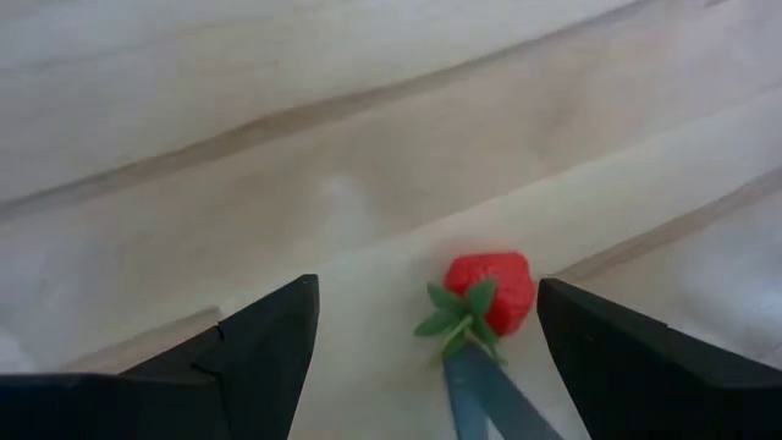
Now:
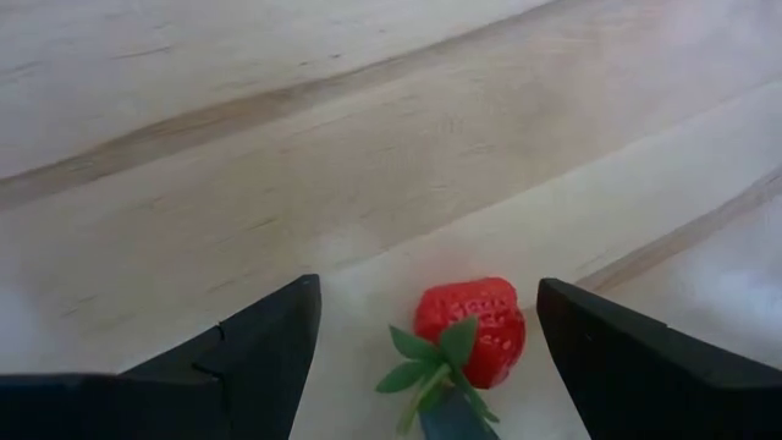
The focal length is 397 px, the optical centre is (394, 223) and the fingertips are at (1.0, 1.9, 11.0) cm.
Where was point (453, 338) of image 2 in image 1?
[476, 294]
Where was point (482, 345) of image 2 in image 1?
[499, 300]
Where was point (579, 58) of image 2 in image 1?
[589, 71]
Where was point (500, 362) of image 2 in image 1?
[514, 315]
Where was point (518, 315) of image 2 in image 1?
[529, 280]
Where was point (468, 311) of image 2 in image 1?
[489, 274]
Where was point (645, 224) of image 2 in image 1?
[644, 214]
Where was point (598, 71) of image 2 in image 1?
[606, 82]
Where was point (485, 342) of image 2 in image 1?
[502, 298]
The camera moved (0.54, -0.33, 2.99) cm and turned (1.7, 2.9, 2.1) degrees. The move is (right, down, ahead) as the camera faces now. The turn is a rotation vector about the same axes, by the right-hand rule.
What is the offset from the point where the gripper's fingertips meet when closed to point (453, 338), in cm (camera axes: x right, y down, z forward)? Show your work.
In image 1: (476, 294)
Lens distortion: small
With the camera's turn undone = (476, 294) rotated by (-1.7, -2.9, -2.1) degrees = (458, 303)
Parallax in y = 303 - 338 = -35 px
Pixels from centre = 303 - 223 = 80 px
Depth = (focal length * move down - pixels from centre * move ahead) / parallax = (397 * (-0.33) - 80 * 2.99) / (-35) = (-131.01 - 239.2) / (-35) = -370.21 / (-35) = 10.6 cm
Right of the camera = (x - centre x) * depth / focal length = (453 - 394) * 10.6 / 397 = 1.6 cm
Down from the camera = (y - centre y) * depth / focal length = (338 - 223) * 10.6 / 397 = 3.1 cm
From the fingertips = (right, down, depth) - fingertips = (1.6, 3.1, 10.6) - (1.0, 1.9, 11.0) = (0.6, 1.2, -0.4) cm
If I closed now, would that point be between the fingertips? yes
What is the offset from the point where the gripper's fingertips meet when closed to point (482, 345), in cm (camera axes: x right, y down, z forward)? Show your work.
In image 1: (499, 300)
Lens distortion: small
With the camera's turn undone = (499, 300) rotated by (-1.7, -2.9, -2.1) degrees = (481, 308)
Parallax in y = 308 - 345 = -37 px
Pixels from centre = 308 - 223 = 85 px
Depth = (focal length * move down - pixels from centre * move ahead) / parallax = (397 * (-0.33) - 85 * 2.99) / (-37) = (-131.01 - 254.15) / (-37) = -385.16 / (-37) = 10.4 cm
Right of the camera = (x - centre x) * depth / focal length = (482 - 394) * 10.4 / 397 = 2.3 cm
Down from the camera = (y - centre y) * depth / focal length = (345 - 223) * 10.4 / 397 = 3.2 cm
From the fingertips = (right, down, depth) - fingertips = (2.3, 3.2, 10.4) - (1.0, 1.9, 11.0) = (1.3, 1.3, -0.6) cm
If I closed now, would that point be between the fingertips? maybe
